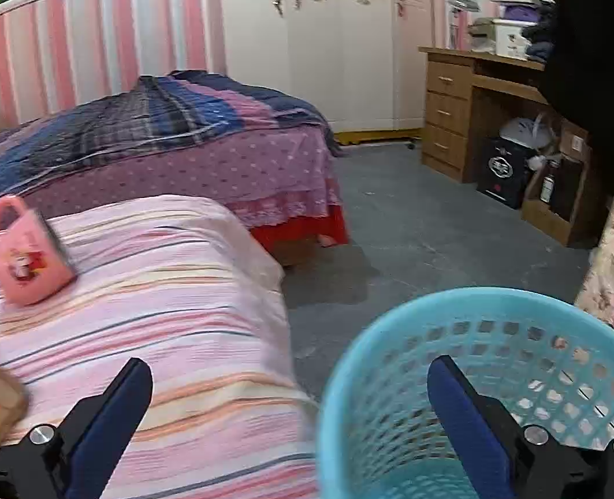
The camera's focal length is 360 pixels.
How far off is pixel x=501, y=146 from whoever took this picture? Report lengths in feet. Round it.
It's 5 ft away.
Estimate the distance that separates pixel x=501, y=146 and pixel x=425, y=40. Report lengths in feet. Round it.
It comes to 4 ft.
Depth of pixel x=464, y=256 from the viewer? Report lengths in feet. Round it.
The camera is 4 ft from pixel x=464, y=256.
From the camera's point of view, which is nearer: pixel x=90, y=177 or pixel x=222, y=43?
Pixel x=90, y=177 is nearer the lens.
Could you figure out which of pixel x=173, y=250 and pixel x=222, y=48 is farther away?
pixel x=222, y=48
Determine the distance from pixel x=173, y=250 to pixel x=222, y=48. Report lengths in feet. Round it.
Somewhere around 8 ft.
